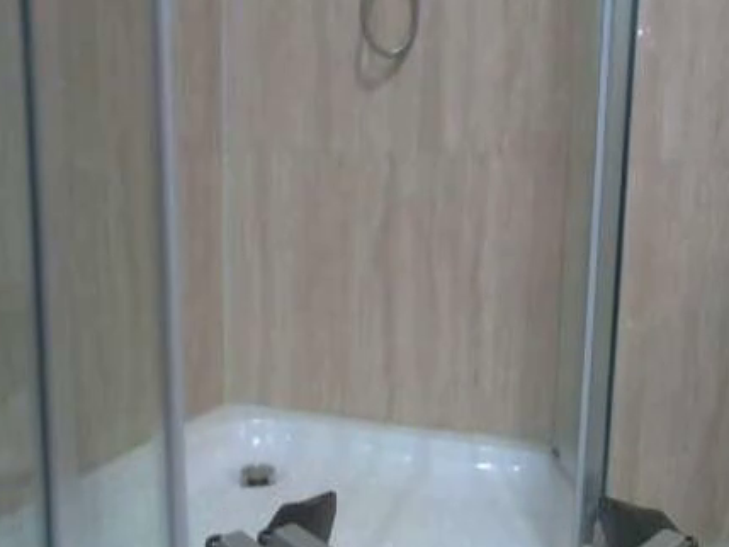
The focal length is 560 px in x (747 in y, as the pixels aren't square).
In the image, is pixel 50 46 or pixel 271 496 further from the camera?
pixel 271 496

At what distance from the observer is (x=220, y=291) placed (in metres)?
1.357

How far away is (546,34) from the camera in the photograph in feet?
3.715

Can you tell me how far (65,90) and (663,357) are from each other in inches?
41.68

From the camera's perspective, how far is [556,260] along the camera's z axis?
44.78 inches

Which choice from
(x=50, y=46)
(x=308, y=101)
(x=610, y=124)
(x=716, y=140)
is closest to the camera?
(x=50, y=46)

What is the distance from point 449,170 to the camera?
1.205 m

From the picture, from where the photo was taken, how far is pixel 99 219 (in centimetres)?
51.0

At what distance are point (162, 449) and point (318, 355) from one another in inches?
31.58

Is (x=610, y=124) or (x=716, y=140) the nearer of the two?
(x=610, y=124)

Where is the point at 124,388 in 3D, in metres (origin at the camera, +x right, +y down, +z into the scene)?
(-0.206, 0.076, 0.515)

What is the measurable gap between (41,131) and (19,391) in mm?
175

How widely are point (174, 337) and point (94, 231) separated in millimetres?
92

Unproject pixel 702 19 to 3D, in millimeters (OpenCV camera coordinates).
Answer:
(664, -377, 1029)

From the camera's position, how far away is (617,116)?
700 millimetres

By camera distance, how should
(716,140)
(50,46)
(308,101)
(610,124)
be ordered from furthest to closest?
1. (308,101)
2. (716,140)
3. (610,124)
4. (50,46)

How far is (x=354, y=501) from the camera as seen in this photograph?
3.530 ft

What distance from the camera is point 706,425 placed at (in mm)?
1044

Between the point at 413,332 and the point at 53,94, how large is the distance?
848 millimetres

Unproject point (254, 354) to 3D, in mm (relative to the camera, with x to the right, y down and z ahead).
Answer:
(-253, 144, 1360)

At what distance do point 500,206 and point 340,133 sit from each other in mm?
378

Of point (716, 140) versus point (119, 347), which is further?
point (716, 140)

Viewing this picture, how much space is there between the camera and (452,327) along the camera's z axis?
47.78 inches
